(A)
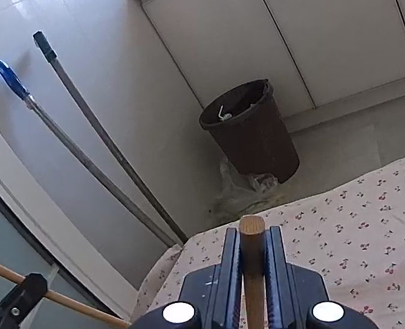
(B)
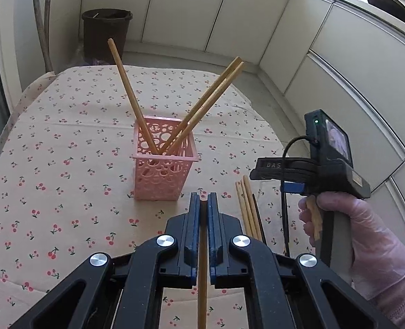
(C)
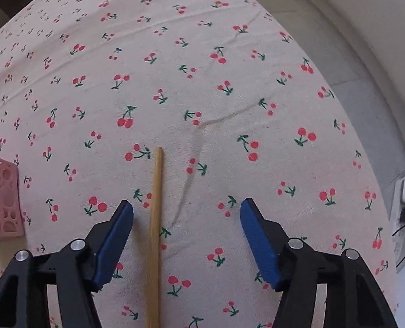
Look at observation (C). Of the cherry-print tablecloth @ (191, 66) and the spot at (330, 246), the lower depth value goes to the spot at (330, 246).
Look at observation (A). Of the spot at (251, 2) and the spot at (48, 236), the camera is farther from the spot at (251, 2).
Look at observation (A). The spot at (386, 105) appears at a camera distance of 121 cm.
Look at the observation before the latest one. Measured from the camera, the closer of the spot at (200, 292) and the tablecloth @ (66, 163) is the spot at (200, 292).
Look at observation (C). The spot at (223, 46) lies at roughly 15 cm from the camera.
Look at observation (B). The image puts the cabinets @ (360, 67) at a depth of 62 cm.
